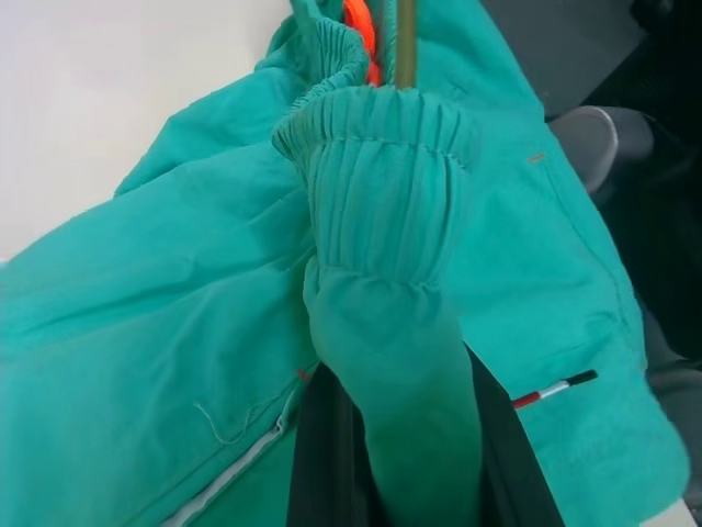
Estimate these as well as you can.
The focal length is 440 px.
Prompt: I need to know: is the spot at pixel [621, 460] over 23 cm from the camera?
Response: No.

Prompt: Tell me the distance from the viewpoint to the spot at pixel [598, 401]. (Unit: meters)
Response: Roughly 0.110 m.

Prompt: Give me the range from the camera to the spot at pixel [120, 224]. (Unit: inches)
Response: Estimated at 5.5 in.

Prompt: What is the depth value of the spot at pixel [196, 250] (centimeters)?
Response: That's 12.8 cm.

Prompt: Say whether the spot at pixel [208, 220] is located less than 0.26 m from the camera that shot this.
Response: Yes.

